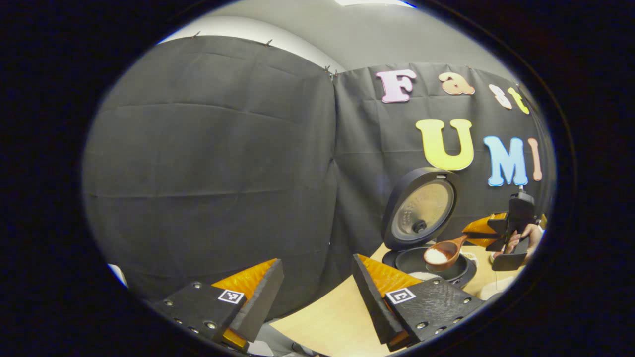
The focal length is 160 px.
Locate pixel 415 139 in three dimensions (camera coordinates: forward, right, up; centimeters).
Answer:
(77.9, 58.6, 27.3)

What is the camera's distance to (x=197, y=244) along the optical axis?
1.453ft

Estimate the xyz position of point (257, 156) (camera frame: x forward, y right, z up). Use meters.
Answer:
(0.678, -0.271, 0.123)

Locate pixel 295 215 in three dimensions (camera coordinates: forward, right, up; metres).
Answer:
(0.812, -0.112, -0.215)

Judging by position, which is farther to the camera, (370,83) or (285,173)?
(370,83)

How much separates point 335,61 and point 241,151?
3105mm

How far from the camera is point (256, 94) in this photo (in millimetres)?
662

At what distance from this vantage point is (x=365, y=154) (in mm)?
971

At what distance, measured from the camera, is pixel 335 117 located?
111.1 centimetres

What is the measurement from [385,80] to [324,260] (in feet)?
5.098

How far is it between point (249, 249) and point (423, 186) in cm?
71.8

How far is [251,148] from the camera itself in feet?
2.150

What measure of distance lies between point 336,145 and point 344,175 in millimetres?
254

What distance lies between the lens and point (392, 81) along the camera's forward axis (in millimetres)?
866

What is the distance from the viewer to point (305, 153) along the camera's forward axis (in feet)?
2.940

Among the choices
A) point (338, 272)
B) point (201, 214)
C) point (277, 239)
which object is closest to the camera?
point (201, 214)

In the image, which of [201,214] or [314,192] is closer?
[201,214]

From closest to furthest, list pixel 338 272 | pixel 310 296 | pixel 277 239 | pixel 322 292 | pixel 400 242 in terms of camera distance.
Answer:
pixel 400 242
pixel 277 239
pixel 310 296
pixel 322 292
pixel 338 272

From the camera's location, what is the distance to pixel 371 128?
957 mm

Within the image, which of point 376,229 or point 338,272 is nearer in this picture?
point 376,229

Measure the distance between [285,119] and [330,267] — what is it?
1184 mm

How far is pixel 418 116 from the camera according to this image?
2.521 ft

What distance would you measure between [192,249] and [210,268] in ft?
0.412
